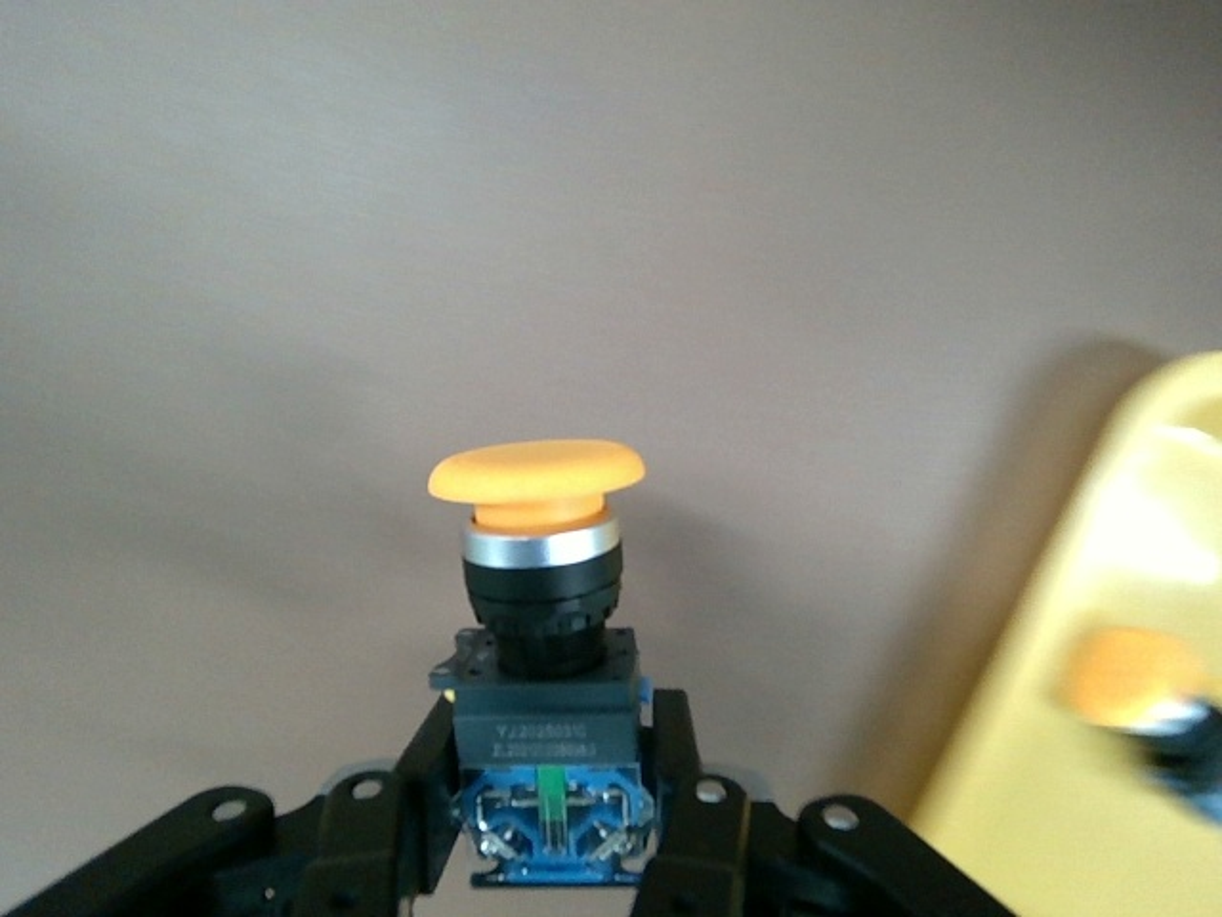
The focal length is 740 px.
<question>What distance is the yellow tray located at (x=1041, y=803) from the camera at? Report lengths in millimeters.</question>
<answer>~283 mm.</answer>
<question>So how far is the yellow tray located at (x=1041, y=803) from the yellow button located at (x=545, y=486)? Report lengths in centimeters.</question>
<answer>~26.7 cm.</answer>
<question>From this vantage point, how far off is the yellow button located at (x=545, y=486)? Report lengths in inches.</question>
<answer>~5.1 in.</answer>
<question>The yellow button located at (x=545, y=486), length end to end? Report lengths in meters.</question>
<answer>~0.038 m.</answer>
